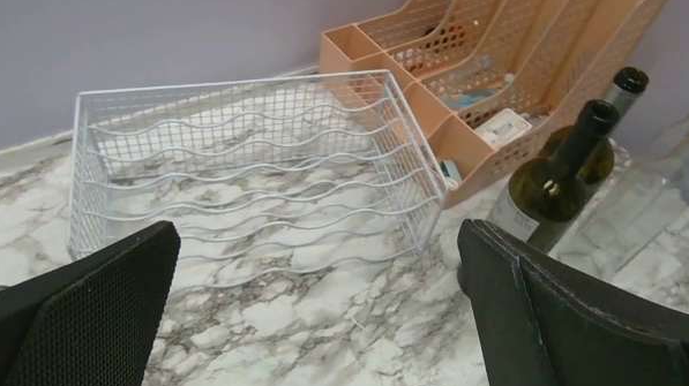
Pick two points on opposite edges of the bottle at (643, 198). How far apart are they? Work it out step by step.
True size ≈ 6.9 cm
Edges: (621, 177), (669, 224)
Apparent size = √((669 − 621)² + (224 − 177)²) = 67 px
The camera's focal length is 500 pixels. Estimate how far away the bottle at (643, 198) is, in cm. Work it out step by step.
Distance = focal length × true size ÷ apparent size = 500 × 6.9 ÷ 67 = 51.5 cm
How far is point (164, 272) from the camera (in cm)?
13.9
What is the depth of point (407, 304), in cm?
59.4
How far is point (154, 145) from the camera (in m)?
0.70
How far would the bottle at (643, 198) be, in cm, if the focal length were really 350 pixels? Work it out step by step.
Distance = focal length × true size ÷ apparent size = 350 × 6.9 ÷ 67 = 36.0 cm
